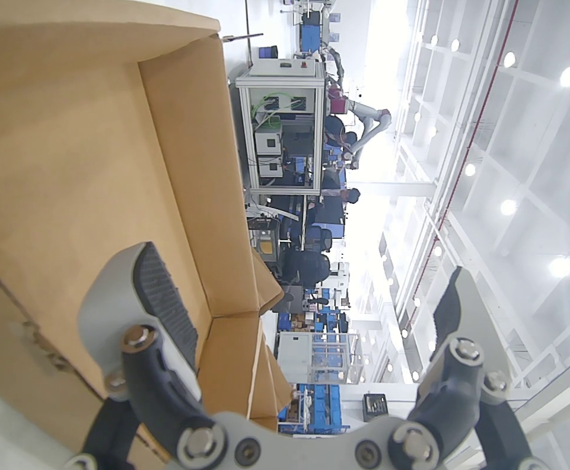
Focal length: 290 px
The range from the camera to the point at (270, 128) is 295.4 centimeters.
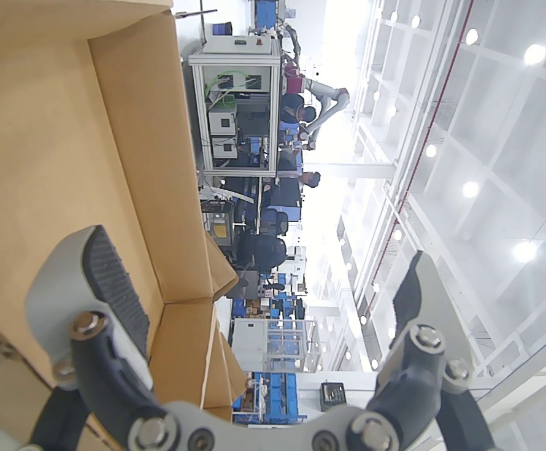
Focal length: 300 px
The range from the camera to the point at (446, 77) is 332.3 centimeters.
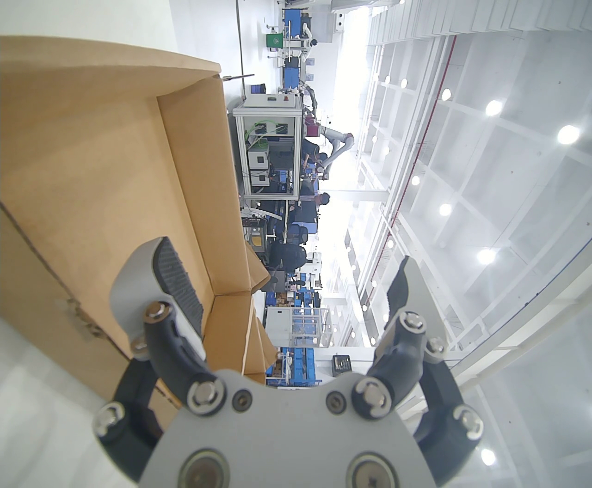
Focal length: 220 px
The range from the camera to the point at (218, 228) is 30.5 centimeters.
